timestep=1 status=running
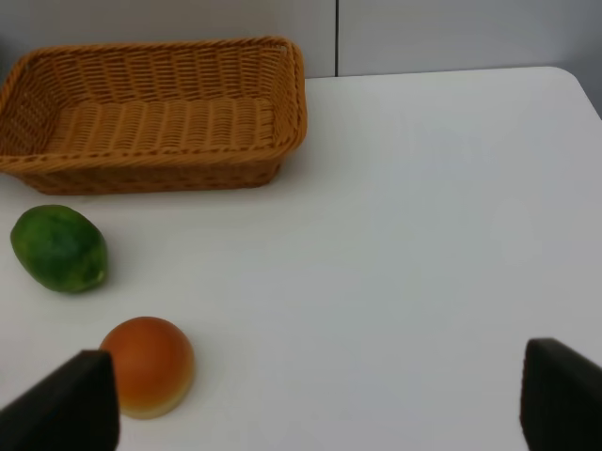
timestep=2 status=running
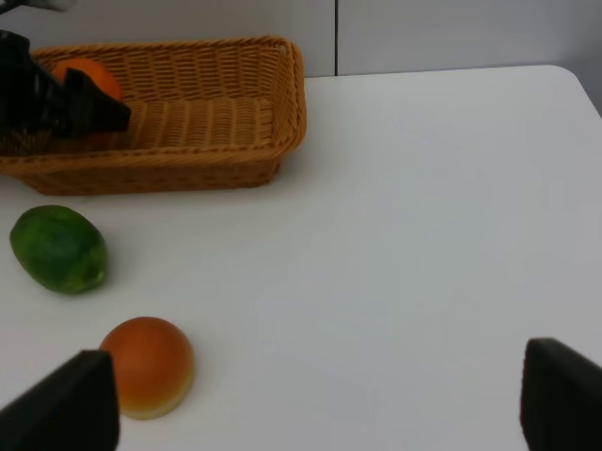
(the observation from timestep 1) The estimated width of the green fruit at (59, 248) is 8.2cm.
